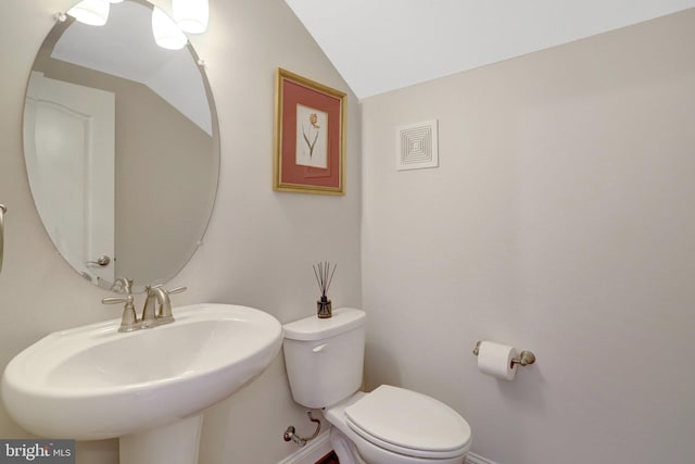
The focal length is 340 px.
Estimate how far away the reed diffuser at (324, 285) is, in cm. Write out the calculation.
Opposite edges: (324, 261), (324, 319)
Real size ≈ 28.5 cm
Size in the image = 319 - 261 = 58 px
Depth = focal length * real size / size in the image = 340 * 28.5 / 58 = 167.1 cm
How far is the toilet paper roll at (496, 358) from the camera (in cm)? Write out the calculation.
Opposite edges: (476, 356), (516, 356)
Real size ≈ 16.6 cm
Size in the image = 516 - 476 = 40 px
Depth = focal length * real size / size in the image = 340 * 16.6 / 40 = 141.1 cm
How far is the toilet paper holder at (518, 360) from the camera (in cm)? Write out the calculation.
Opposite edges: (474, 347), (534, 363)
Real size ≈ 25.5 cm
Size in the image = sqrt((534 - 474)^2 + (363 - 347)^2) = 62 px
Depth = focal length * real size / size in the image = 340 * 25.5 / 62 = 139.8 cm
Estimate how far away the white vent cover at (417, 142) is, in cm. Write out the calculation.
Opposite edges: (417, 123), (417, 169)
Real size ≈ 23.3 cm
Size in the image = 169 - 123 = 46 px
Depth = focal length * real size / size in the image = 340 * 23.3 / 46 = 172.2 cm
